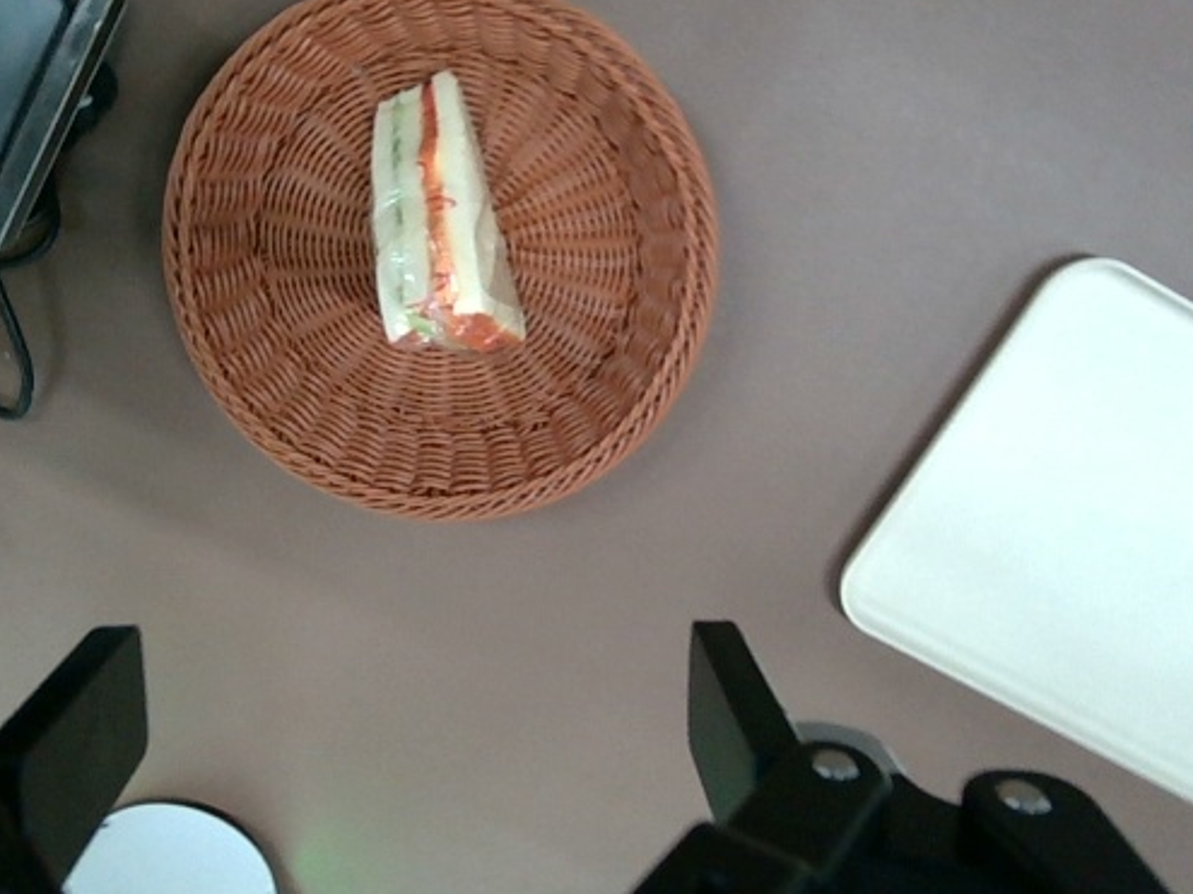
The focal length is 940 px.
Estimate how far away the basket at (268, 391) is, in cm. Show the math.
Physical size: about 29.2 cm
Edge pixels: (162, 244), (717, 244)
Size in pixels = 717 - 162 = 555 px
Depth = focal length * physical size / size in pixels = 940 * 29.2 / 555 = 49.5 cm
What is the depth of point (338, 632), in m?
0.62
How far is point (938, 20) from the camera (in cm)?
50.1
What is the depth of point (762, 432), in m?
0.57
